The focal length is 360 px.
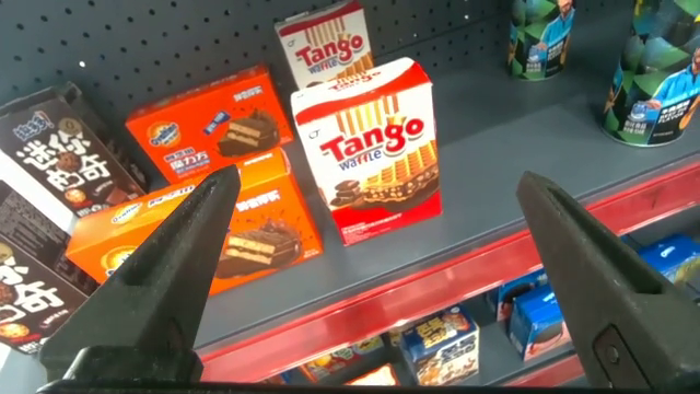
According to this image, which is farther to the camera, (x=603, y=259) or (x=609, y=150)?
(x=609, y=150)

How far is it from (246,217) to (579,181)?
299mm

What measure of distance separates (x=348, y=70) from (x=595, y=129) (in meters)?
0.281

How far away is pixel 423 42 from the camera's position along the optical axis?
19.55 inches

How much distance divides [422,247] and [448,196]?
0.223ft

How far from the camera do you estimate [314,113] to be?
0.246 meters

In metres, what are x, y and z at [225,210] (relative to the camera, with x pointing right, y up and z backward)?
(-0.039, -0.003, -0.116)

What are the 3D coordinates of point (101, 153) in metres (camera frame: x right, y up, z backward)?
(-0.292, 0.057, -0.421)

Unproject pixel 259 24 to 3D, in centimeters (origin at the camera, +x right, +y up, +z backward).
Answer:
(-10.7, 21.3, -43.0)

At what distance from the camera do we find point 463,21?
1.613ft

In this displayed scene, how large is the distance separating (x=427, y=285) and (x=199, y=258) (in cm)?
24.3

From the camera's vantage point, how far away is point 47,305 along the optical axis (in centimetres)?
30.0

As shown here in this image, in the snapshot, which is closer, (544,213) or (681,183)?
(544,213)

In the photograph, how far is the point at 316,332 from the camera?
300 mm

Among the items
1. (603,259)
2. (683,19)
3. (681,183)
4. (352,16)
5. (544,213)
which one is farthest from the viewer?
(352,16)

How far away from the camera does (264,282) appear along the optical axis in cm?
32.8

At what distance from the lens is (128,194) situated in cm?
46.5

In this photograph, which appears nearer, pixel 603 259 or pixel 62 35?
pixel 603 259

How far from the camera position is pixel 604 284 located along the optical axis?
8.0 cm

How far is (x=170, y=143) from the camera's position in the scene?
0.444 meters

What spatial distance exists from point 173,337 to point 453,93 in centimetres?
47.5

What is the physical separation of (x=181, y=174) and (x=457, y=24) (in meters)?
0.427

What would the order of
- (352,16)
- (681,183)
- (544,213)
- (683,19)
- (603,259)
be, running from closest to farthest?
(603,259) < (544,213) < (683,19) < (681,183) < (352,16)
